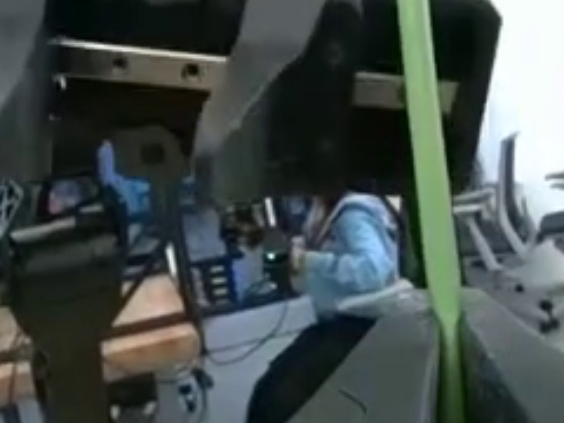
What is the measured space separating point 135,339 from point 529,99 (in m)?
3.286

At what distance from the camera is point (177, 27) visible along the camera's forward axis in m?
0.214

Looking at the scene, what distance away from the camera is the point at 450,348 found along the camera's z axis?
88 millimetres

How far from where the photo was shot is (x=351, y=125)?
221mm

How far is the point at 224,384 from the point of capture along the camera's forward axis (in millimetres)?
3370

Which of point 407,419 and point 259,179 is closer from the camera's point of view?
point 407,419

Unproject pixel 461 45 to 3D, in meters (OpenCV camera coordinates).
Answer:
(0.052, -0.047, 0.213)

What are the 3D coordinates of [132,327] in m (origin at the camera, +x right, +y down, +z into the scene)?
(-0.380, 0.302, 2.056)

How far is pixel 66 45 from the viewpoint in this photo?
0.208m

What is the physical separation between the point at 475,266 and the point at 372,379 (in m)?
4.473

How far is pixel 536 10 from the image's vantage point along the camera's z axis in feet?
14.791

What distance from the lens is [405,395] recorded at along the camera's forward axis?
0.236ft

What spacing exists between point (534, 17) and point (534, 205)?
3.849ft

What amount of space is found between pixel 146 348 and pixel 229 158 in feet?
6.027

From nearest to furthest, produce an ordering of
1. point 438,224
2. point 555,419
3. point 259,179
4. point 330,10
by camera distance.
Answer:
1. point 555,419
2. point 438,224
3. point 259,179
4. point 330,10

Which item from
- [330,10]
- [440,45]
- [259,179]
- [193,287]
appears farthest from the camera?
[193,287]

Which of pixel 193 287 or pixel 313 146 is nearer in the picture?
pixel 313 146

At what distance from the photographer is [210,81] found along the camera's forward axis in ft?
0.701

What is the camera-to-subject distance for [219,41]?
0.217 metres

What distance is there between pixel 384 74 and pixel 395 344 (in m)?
0.145

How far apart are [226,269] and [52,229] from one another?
5.942ft

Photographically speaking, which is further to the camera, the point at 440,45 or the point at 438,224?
the point at 440,45

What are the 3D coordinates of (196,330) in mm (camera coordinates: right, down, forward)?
(-211, 302, 1995)
